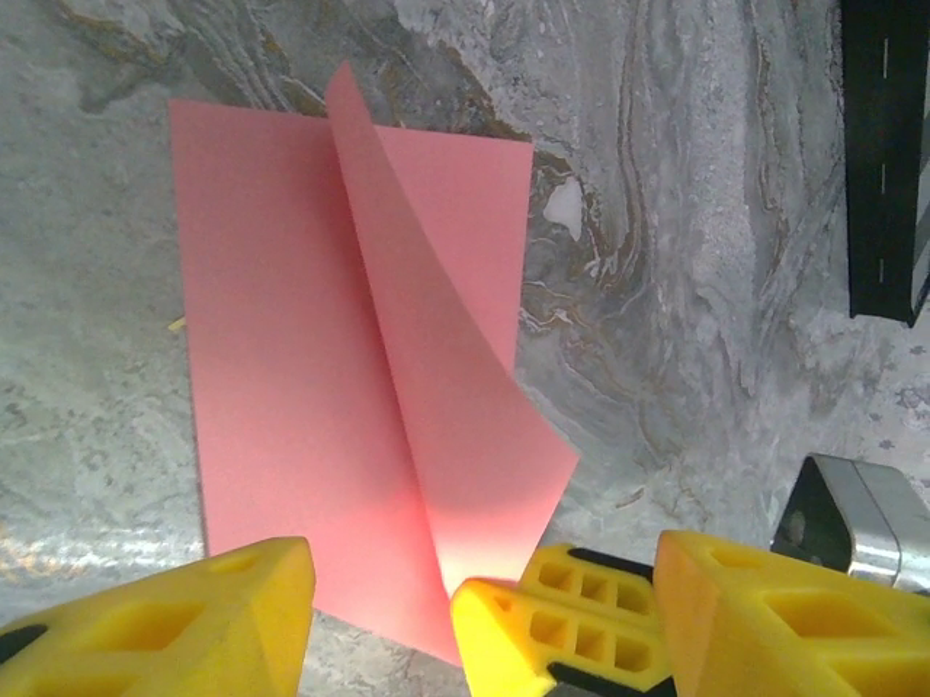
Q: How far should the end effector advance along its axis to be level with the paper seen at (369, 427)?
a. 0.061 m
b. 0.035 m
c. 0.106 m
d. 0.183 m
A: a.
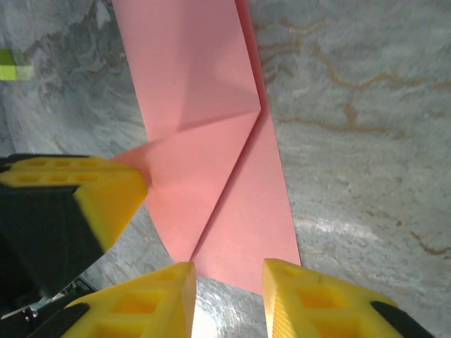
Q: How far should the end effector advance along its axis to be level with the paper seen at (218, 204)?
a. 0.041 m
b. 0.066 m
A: b.
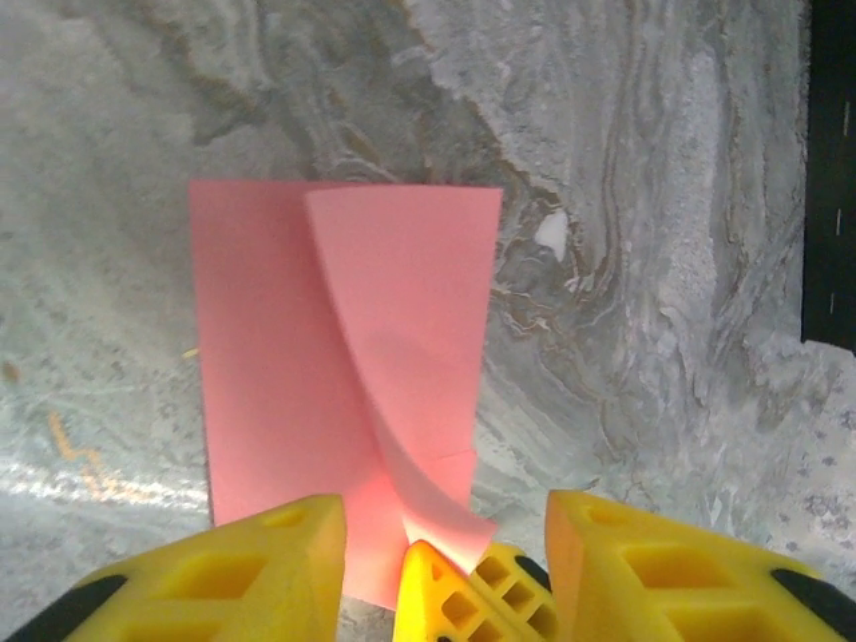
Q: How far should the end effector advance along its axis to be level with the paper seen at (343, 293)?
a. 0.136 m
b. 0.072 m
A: b.
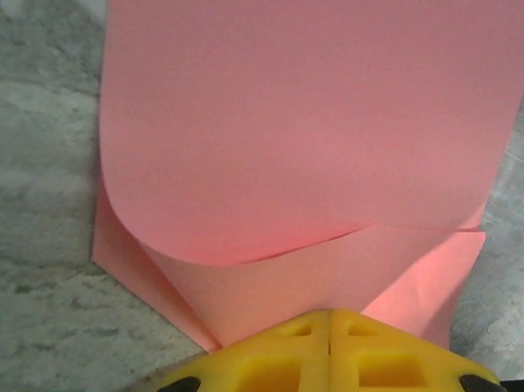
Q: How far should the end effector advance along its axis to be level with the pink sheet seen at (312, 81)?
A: 0.007 m
